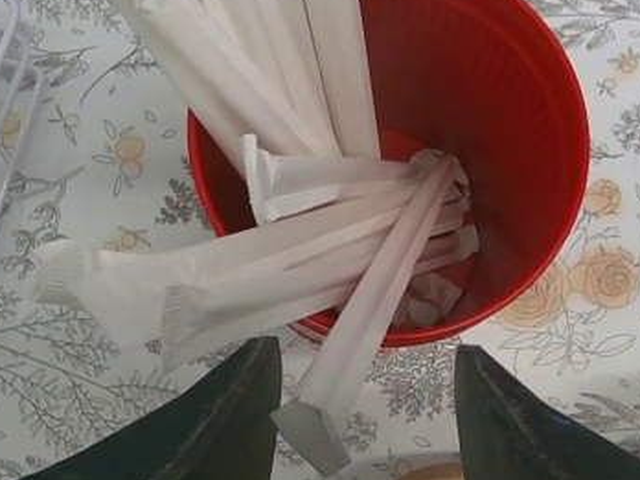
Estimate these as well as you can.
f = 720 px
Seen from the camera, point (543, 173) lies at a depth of 21.3 cm.
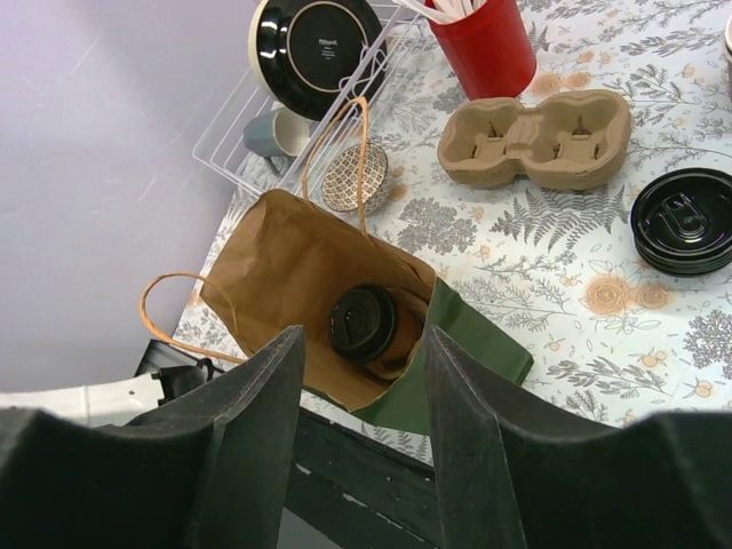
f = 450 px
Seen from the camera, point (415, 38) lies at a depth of 79.9 cm.
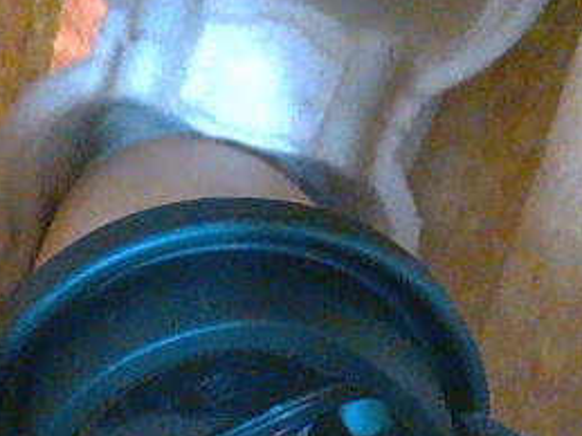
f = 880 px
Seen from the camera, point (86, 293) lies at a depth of 12.7 cm.
